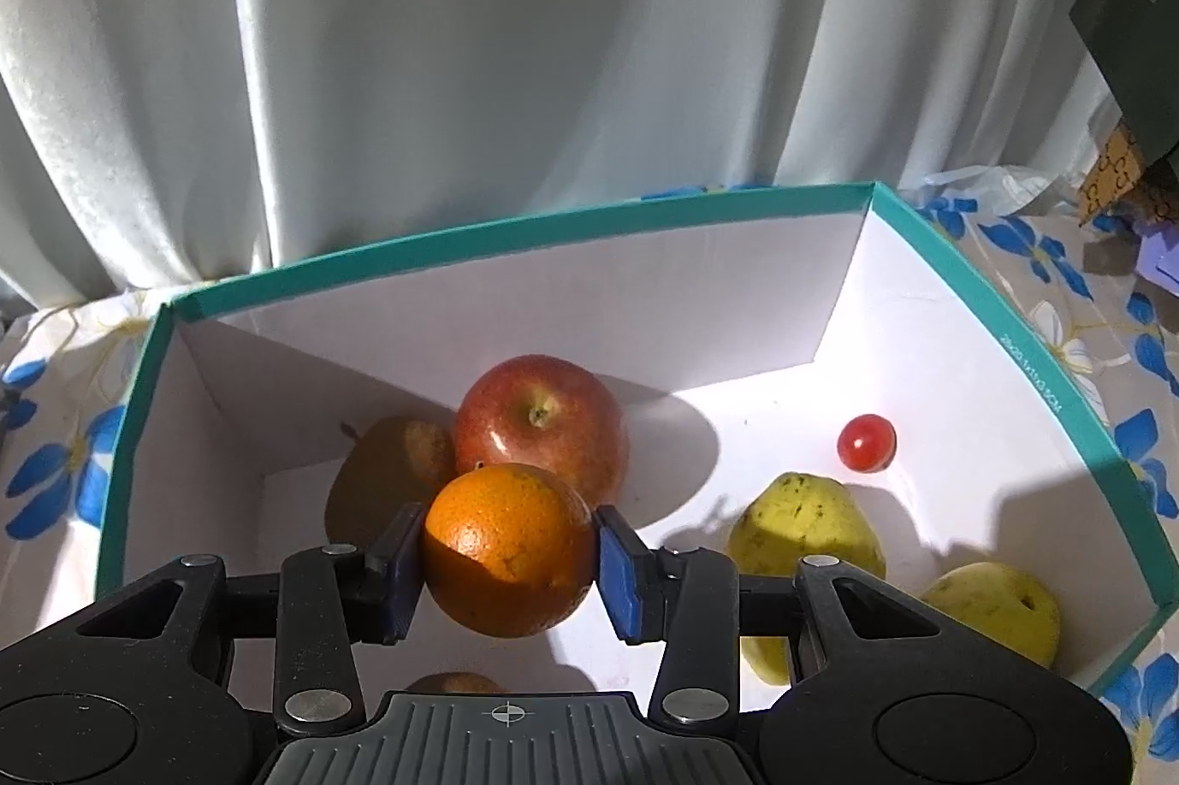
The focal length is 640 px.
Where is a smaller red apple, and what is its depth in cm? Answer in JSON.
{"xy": [544, 412], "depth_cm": 22.1}
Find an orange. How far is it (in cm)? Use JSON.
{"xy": [511, 551], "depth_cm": 11.9}
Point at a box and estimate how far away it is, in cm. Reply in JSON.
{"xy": [743, 320], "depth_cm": 26.8}
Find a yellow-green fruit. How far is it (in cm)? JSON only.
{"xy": [991, 598], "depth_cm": 15.2}
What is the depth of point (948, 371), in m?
0.207
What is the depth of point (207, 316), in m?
0.207
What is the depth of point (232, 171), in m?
0.328
